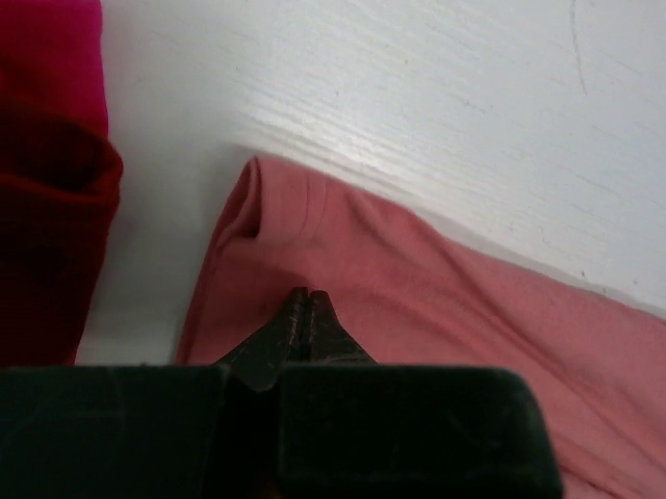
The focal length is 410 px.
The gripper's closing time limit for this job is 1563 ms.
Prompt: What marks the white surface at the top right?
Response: A thin dark line, like a scratch

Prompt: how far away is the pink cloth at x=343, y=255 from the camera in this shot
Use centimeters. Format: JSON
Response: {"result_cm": 13.5}

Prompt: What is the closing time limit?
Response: 1563 ms

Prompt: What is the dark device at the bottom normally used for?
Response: Gripping and picking things up

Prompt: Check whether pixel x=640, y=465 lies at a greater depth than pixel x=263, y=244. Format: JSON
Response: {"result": true}

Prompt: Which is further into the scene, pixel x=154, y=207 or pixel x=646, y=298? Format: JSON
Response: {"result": "pixel x=646, y=298"}

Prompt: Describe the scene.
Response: A folded salmon-pink cloth lies on a white surface, with dark red and bright pink fabric at the left edge. A dark gripper reaches in from the bottom, with its tips over the salmon-pink cloth.

